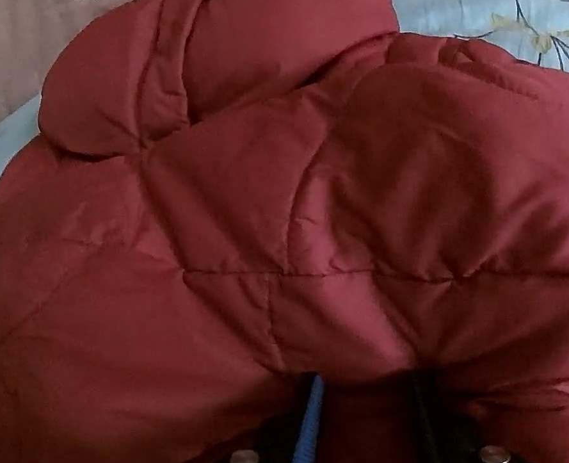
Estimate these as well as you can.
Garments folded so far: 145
**Question:** Distance from the red quilted jacket at 329,227 to the spot at 265,158?
**Answer:** 3.5cm

**Question:** What is the depth value of the spot at 555,145?
**Answer:** 9.3cm

**Question:** Report the depth value at the spot at 481,254.
**Answer:** 9.3cm

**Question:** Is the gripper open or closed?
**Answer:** The gripper looks open, with a gap between its two fingers.

**Question:** How much farther away does the red quilted jacket at 329,227 sit than the spot at 494,434?
**Answer:** 3.8cm

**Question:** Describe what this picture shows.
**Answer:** A puffy red quilted item, which looks like a jacket, lies spread over a light blue patterned fabric, with the gripper's fingers at the bottom edge.

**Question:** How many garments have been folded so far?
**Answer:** 145 garments

